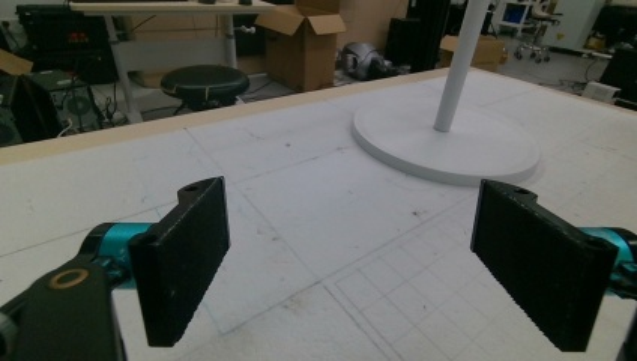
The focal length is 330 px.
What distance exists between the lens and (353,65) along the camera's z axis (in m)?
2.611

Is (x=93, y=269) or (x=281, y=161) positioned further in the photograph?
(x=281, y=161)

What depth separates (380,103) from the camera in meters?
0.441

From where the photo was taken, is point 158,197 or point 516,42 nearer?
point 158,197

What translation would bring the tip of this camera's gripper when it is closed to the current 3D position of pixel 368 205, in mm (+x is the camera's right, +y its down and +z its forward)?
(32, 13, 158)

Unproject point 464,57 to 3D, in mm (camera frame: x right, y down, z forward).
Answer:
(150, -126, 334)

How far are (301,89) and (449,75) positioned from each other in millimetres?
2138

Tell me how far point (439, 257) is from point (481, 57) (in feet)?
9.973

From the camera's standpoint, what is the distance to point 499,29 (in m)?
4.076

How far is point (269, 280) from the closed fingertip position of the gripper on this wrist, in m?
0.111

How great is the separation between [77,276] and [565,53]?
5.180 m

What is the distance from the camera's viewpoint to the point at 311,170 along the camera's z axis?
12.27 inches

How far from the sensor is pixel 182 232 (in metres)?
0.075

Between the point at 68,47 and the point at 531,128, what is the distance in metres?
2.685

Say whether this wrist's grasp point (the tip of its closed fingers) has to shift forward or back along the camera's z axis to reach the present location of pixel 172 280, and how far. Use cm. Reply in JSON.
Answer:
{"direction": "back", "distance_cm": 4.3}

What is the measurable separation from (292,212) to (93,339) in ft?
0.705

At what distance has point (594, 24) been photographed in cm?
361.3

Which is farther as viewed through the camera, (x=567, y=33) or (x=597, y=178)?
(x=567, y=33)

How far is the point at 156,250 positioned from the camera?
0.065 m

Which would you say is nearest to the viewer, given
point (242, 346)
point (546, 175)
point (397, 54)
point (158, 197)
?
point (242, 346)

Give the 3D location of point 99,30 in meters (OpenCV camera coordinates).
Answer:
(-1.433, -0.981, 2.117)

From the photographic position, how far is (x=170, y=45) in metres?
1.752

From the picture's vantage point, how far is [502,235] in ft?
0.305

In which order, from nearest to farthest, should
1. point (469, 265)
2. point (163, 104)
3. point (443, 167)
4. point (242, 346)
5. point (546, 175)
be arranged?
point (242, 346), point (469, 265), point (443, 167), point (546, 175), point (163, 104)

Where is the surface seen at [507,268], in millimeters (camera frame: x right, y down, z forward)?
(53, 25, 91)

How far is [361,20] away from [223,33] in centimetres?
140.7

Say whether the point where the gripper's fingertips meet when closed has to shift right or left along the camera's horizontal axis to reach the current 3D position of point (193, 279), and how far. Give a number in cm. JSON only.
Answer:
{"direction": "left", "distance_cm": 4.0}
